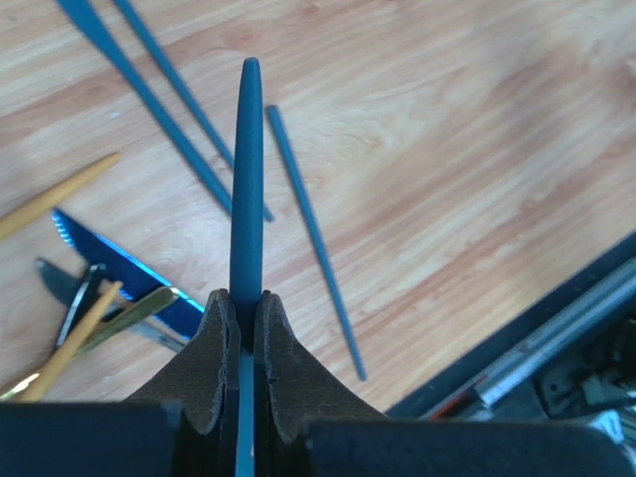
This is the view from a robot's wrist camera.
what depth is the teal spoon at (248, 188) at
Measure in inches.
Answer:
roughly 5.2 inches
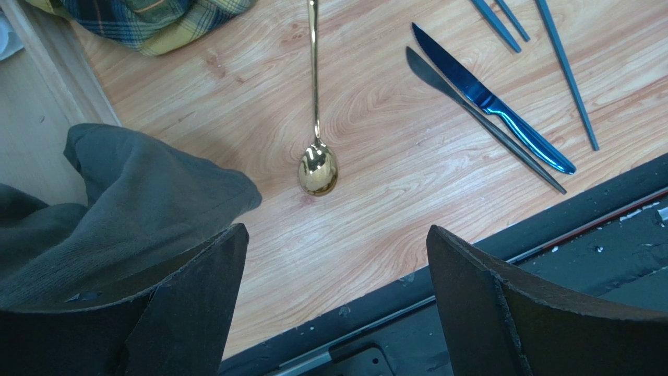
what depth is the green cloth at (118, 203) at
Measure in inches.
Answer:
roughly 6.1 inches
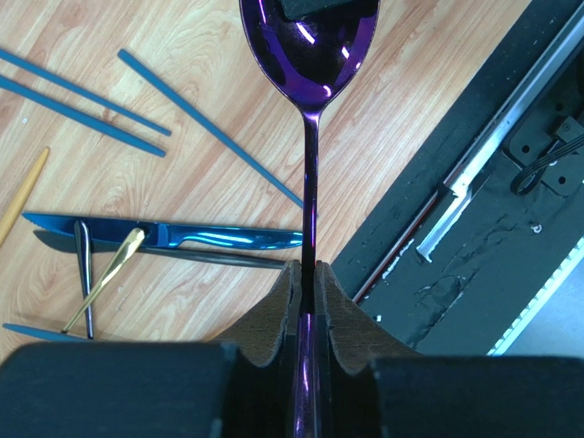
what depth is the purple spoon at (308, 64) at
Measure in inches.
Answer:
roughly 4.4 inches
